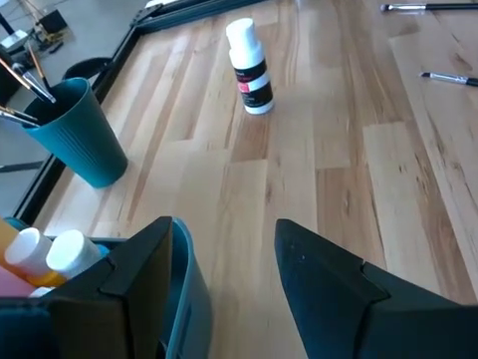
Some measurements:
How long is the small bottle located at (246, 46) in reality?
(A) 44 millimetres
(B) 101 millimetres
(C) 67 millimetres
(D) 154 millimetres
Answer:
B
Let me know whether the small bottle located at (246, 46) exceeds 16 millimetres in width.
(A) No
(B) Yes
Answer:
B
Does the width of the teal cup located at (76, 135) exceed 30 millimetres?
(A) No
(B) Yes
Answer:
B
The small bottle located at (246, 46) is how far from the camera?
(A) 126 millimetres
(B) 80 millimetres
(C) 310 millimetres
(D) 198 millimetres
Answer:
C
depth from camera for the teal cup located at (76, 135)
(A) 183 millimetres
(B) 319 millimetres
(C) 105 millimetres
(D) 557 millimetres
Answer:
B
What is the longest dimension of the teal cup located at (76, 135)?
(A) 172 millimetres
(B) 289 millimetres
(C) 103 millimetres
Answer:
C
